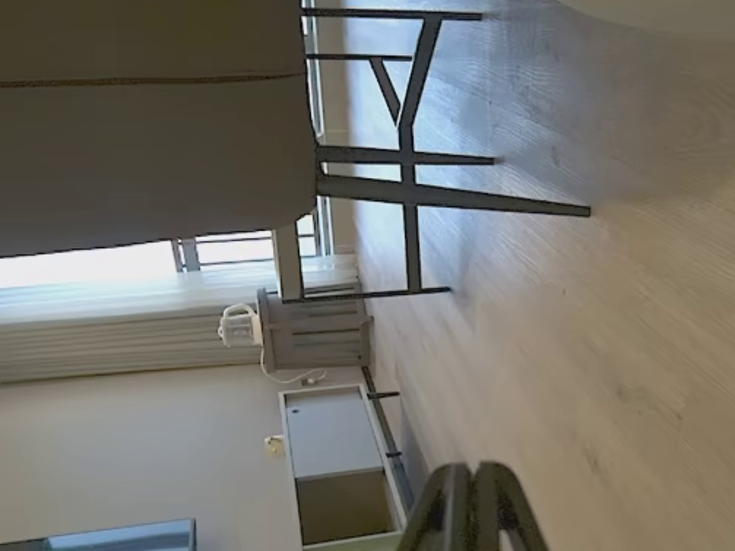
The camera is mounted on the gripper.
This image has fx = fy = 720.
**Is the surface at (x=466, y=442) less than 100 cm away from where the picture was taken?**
No.

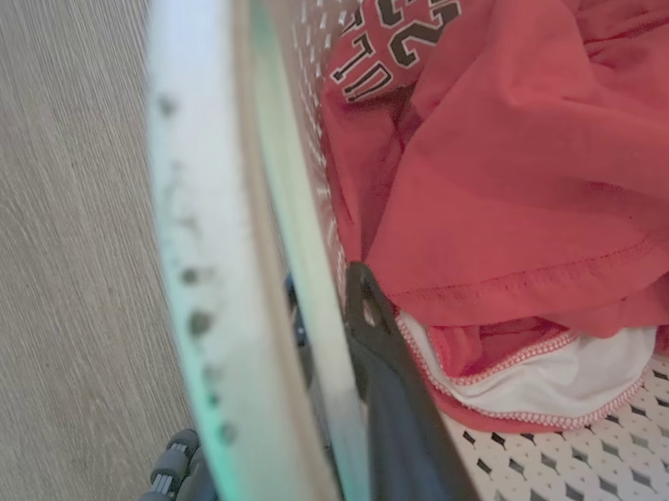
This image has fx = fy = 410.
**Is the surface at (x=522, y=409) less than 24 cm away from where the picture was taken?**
Yes.

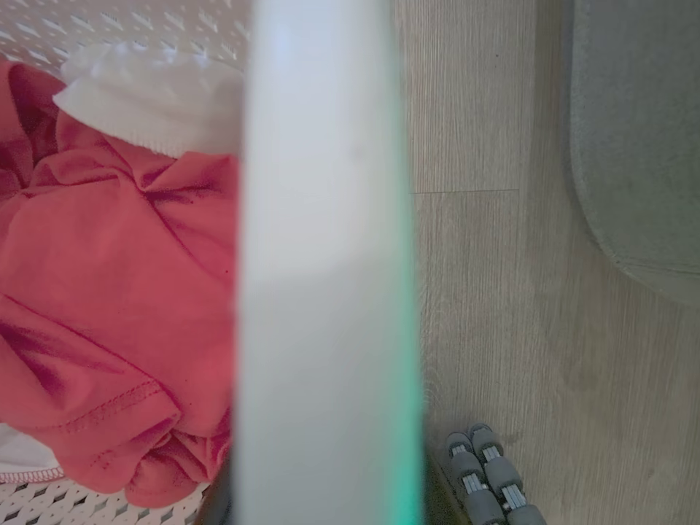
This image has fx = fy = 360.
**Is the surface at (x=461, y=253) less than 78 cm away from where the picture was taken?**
Yes.

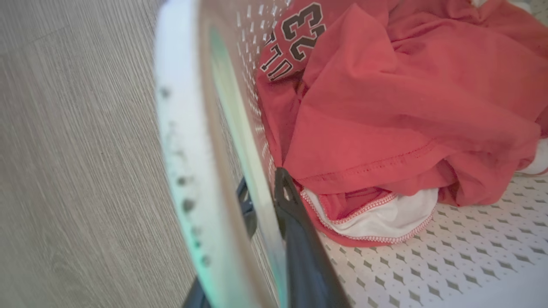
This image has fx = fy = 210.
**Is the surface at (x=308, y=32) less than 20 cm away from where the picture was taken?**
Yes.

